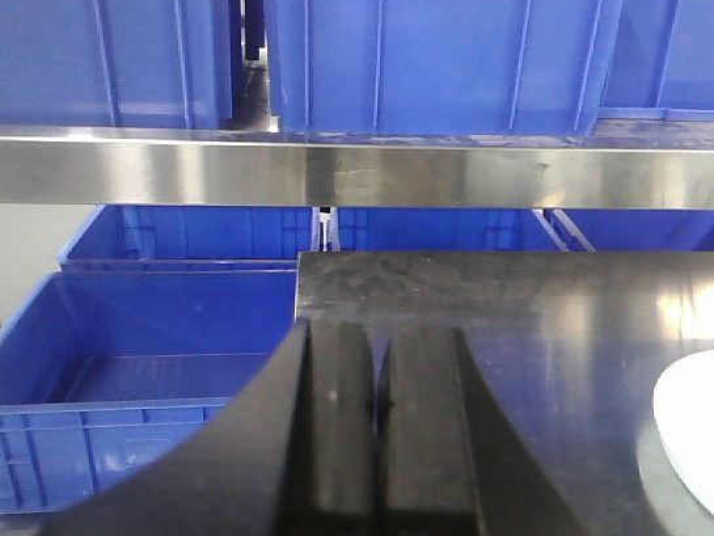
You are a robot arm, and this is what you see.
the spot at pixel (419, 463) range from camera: 8.1 cm
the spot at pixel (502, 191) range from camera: 58.1 cm
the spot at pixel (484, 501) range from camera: 7.3 cm
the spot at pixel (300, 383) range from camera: 9.4 cm
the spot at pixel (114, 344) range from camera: 110.4 cm
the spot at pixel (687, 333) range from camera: 49.6 cm
